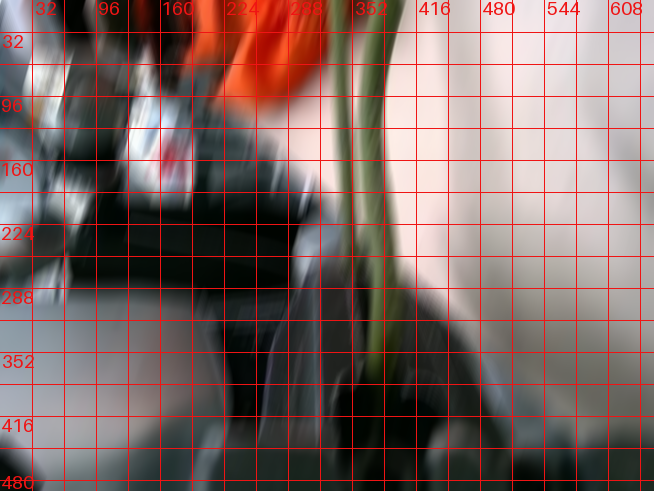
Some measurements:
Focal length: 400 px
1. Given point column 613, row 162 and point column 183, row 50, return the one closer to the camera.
Point column 613, row 162
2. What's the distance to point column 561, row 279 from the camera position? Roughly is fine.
Around 100 mm
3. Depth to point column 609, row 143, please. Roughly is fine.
Around 89 mm
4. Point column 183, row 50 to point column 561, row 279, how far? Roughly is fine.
Around 268 mm
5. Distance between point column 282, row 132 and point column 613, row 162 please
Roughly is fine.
Around 182 mm
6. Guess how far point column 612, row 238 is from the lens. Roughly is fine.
Around 90 mm
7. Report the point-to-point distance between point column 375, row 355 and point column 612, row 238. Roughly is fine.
Around 66 mm
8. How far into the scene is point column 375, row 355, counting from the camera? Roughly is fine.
Around 62 mm
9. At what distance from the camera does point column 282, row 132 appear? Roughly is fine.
Around 240 mm
